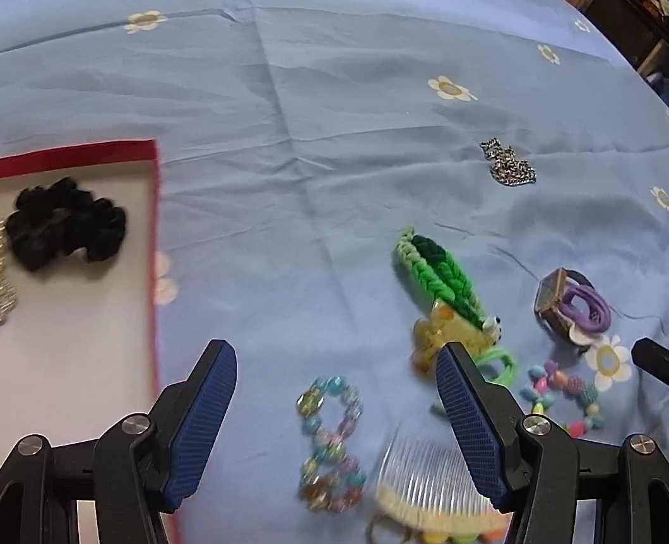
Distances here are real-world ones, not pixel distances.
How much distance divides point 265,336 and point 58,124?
241 mm

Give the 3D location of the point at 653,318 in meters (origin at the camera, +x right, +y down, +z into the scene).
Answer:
(0.274, 0.045, 0.250)

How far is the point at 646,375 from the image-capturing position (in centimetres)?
23.0

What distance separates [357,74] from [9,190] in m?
0.313

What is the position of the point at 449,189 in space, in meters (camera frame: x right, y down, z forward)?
(0.090, -0.064, 0.291)

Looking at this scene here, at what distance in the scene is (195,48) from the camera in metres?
0.305

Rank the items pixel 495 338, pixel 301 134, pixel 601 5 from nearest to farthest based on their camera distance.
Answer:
pixel 495 338 < pixel 301 134 < pixel 601 5

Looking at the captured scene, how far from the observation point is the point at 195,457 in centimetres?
7.9

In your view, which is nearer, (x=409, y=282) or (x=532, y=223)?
(x=409, y=282)

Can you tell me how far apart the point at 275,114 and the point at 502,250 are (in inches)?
7.98

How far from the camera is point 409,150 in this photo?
30.0 centimetres

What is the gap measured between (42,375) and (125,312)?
6.3 centimetres

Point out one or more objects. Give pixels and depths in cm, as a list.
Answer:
- red tray (156,236): 21.8 cm

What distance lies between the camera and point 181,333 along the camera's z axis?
19.6 centimetres

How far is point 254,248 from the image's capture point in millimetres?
231

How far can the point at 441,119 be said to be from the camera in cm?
33.0

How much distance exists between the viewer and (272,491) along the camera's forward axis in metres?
0.167

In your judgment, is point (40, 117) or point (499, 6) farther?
point (499, 6)
